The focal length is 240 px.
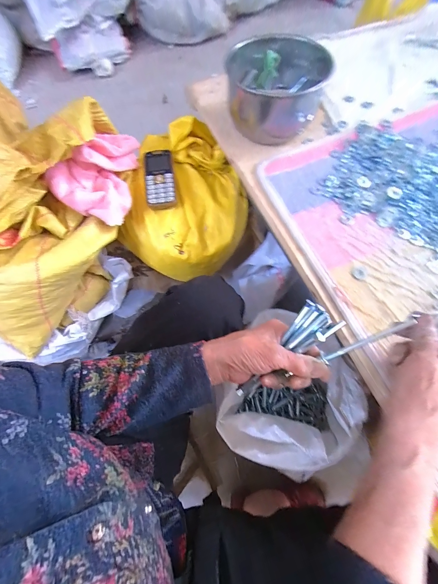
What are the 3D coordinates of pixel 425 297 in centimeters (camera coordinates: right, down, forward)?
(27.6, 0.7, 31.9)

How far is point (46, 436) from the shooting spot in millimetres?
213

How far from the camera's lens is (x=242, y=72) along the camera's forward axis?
455 mm

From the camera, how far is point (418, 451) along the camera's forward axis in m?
0.19

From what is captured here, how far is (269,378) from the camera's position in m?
0.28

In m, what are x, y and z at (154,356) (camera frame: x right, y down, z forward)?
(-0.080, 0.080, 0.297)

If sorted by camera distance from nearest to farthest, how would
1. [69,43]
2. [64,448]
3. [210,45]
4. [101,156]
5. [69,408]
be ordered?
[64,448] → [69,408] → [101,156] → [69,43] → [210,45]

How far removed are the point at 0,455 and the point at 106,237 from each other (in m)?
0.33

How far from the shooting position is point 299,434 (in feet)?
1.35

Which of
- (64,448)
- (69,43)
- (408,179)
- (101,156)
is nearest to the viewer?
(64,448)

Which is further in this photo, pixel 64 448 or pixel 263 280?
pixel 263 280

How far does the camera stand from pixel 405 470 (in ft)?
0.64

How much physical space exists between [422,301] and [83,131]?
0.56m

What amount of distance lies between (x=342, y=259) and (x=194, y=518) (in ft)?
1.51

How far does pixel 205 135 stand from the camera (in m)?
0.50

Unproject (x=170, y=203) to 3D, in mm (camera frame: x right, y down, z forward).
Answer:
(-92, -167, 452)

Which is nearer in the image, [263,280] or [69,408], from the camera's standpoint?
[69,408]

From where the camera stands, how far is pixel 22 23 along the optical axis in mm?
966

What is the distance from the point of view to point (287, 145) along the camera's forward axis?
431 mm

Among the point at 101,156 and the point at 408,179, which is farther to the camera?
the point at 101,156

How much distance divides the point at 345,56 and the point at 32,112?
162.9 centimetres

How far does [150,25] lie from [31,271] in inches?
63.01

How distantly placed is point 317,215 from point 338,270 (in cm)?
9.5
